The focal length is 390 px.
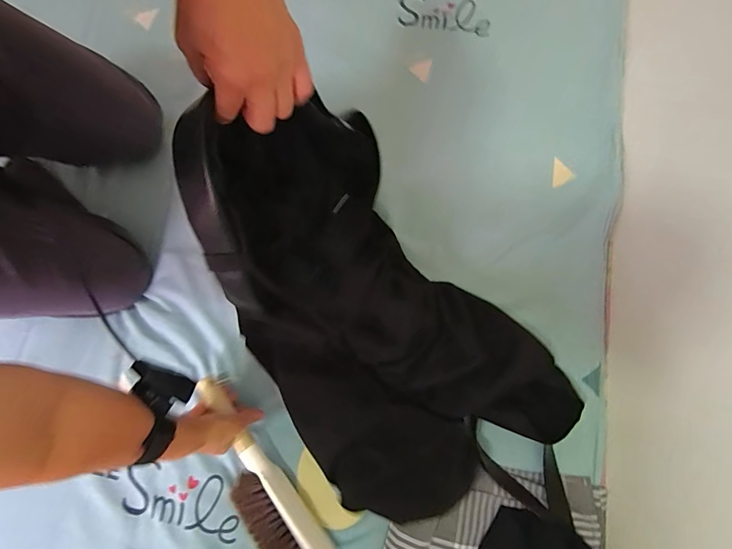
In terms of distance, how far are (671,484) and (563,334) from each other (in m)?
0.232

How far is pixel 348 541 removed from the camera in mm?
562

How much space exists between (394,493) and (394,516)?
0.035m

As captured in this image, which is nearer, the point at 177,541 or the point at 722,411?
the point at 722,411

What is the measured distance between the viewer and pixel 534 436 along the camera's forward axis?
529 millimetres

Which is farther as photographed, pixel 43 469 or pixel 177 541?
pixel 177 541

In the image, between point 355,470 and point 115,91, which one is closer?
point 355,470

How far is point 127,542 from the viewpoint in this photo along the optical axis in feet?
1.865

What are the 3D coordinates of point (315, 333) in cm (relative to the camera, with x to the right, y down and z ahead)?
(-6.4, 7.6, 50.4)

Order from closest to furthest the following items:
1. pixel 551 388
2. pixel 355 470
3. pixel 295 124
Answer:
pixel 295 124 → pixel 355 470 → pixel 551 388

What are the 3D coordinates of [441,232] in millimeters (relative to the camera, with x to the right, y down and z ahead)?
(130, -73, 671)

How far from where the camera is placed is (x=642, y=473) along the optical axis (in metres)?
0.549

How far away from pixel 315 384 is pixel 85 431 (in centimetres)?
28.3

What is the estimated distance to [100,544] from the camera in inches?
22.44

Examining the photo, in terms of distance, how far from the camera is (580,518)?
552 mm

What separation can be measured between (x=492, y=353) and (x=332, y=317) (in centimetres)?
21.7

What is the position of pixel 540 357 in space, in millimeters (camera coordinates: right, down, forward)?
(240, 114, 538)

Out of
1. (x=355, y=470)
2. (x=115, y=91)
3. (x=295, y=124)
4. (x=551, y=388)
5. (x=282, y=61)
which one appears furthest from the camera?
(x=115, y=91)

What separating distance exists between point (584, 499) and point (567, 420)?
12.2 cm

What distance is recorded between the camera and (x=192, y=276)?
661mm

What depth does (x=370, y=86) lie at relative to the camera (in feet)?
2.424

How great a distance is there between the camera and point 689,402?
0.537 m

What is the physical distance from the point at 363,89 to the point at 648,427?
2.367 ft
